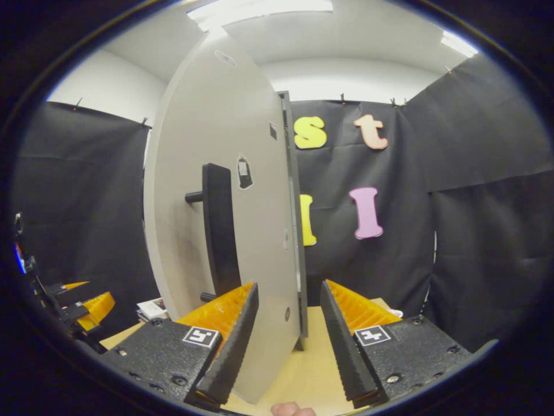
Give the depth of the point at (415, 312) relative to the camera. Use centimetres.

81.9cm

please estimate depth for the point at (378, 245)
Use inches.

35.6in

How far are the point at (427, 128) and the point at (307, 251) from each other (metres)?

1.106m

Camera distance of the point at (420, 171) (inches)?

33.6in

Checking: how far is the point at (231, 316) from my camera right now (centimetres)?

9.3cm

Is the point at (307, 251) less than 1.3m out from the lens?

yes

